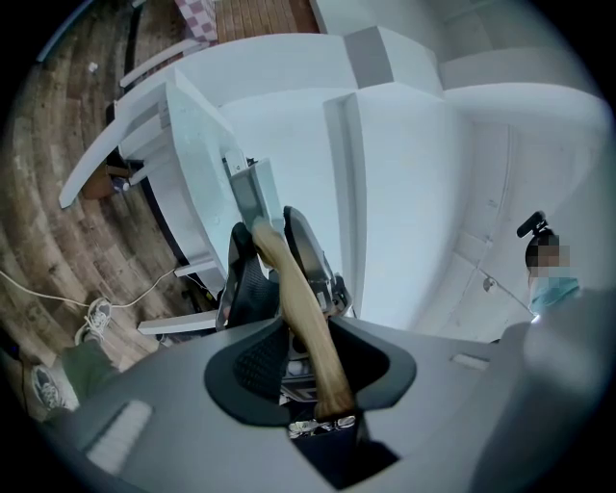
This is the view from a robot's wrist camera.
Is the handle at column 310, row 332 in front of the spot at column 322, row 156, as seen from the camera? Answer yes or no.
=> yes
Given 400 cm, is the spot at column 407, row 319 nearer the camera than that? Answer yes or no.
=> yes
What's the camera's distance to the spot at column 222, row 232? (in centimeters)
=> 33
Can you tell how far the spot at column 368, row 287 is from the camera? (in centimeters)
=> 133
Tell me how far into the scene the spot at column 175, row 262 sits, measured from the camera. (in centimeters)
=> 86
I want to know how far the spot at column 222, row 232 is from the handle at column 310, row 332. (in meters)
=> 0.34
